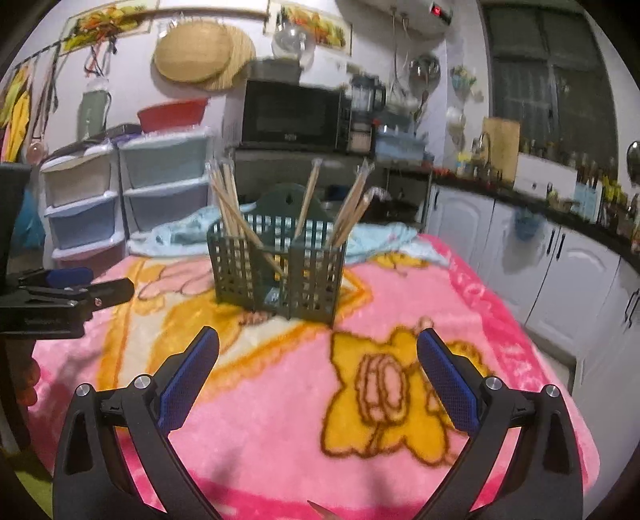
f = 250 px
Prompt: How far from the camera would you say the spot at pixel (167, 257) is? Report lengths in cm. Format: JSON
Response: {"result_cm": 45.7}

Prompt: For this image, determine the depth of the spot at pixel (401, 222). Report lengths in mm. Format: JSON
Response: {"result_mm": 1362}

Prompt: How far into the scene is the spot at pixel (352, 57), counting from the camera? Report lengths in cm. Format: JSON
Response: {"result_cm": 112.4}

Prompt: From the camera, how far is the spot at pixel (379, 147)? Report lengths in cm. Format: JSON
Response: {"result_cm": 112.0}

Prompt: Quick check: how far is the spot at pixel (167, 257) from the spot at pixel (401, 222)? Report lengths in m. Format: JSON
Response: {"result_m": 1.232}

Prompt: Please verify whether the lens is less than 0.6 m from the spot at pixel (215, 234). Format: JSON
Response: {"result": true}

